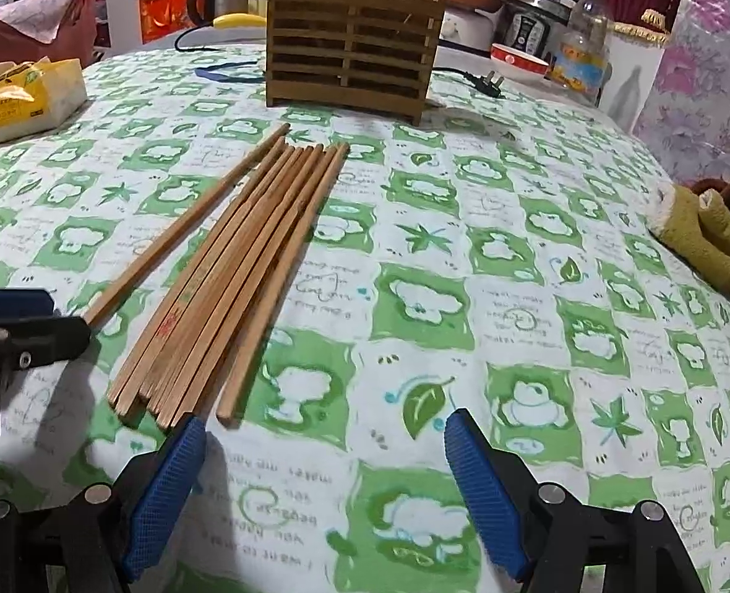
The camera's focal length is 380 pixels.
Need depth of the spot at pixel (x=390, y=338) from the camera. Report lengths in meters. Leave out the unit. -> 0.150
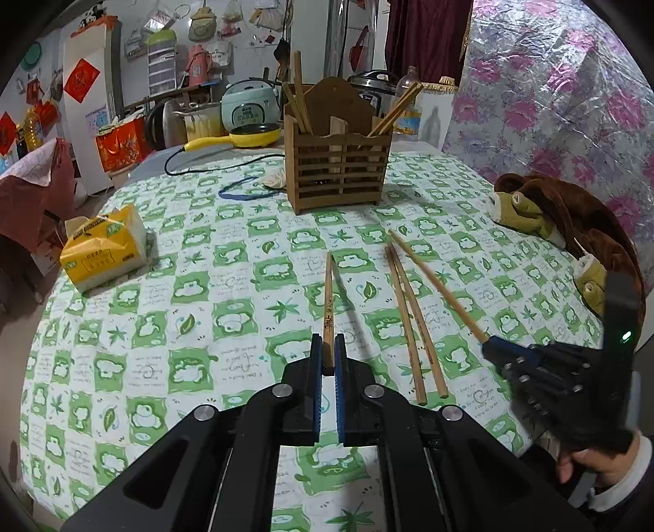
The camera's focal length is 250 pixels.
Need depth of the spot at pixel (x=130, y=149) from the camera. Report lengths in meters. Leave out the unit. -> 1.184
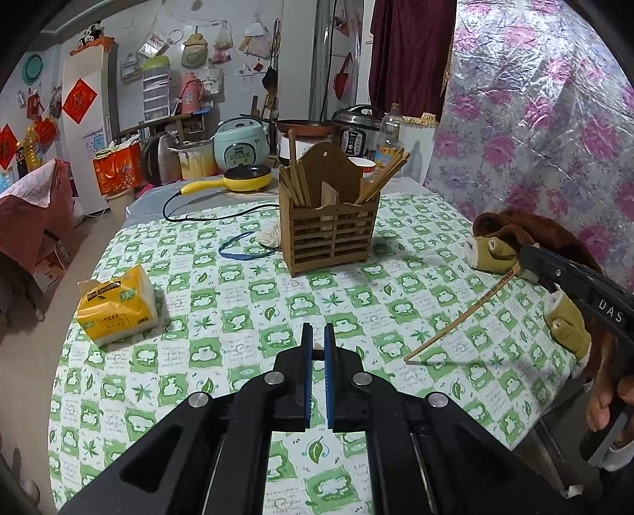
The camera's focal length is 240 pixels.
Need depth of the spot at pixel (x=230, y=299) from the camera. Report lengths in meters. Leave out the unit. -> 0.342
